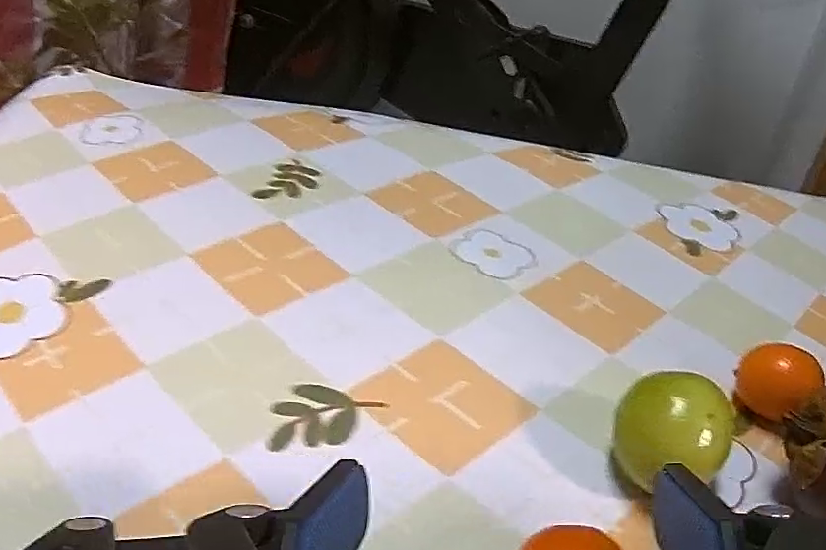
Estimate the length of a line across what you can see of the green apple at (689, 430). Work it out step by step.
Real span ≈ 4.6 cm
Opposite edges: (612, 430), (734, 430)
Span in pixels = 734 - 612 = 122 px
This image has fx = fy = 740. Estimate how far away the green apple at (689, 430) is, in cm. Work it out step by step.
Distance = focal length · real span / span in pixels = 740 · 4.6 / 122 = 27.9 cm
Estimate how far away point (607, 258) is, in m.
0.406
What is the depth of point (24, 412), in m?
0.230
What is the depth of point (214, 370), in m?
0.274
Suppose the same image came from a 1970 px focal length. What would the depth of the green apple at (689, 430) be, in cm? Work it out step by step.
Distance = focal length · real span / span in pixels = 1970 · 4.6 / 122 = 74.3 cm
